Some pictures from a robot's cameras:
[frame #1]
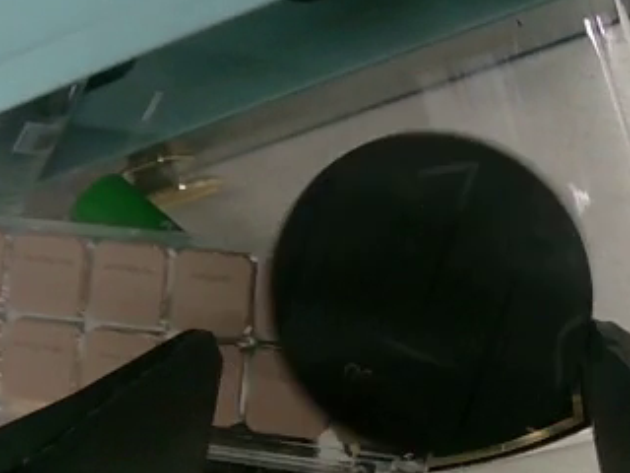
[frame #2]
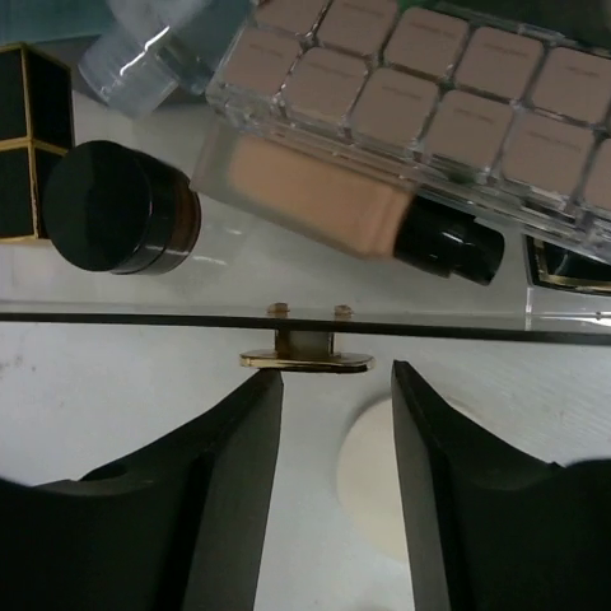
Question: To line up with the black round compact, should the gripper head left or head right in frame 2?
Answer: left

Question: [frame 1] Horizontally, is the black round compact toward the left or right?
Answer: right

